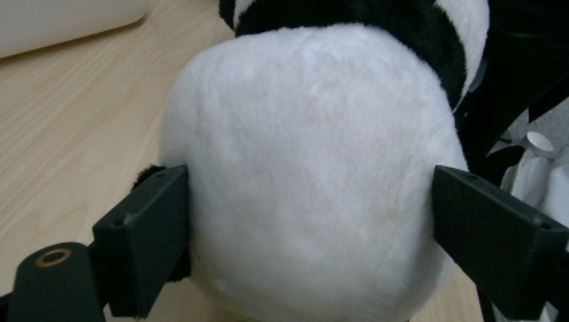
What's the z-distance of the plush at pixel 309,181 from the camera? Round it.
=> The depth of the plush at pixel 309,181 is 0.08 m.
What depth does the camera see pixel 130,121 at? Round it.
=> Pixel 130,121 is at a depth of 0.20 m.
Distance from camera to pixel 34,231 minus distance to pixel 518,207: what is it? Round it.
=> Pixel 34,231 is more remote from the camera than pixel 518,207 by 0.09 m.
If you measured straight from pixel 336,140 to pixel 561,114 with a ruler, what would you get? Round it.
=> The straight-line distance between pixel 336,140 and pixel 561,114 is 2.13 m.
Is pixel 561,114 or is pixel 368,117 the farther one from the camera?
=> Between pixel 368,117 and pixel 561,114, the one that lies farther from the camera is pixel 561,114.
